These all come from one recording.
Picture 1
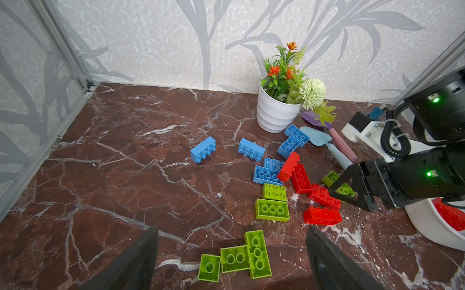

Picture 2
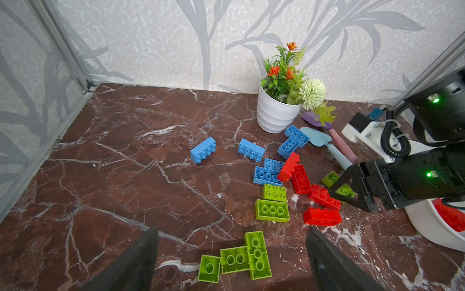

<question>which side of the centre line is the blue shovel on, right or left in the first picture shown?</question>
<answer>right</answer>
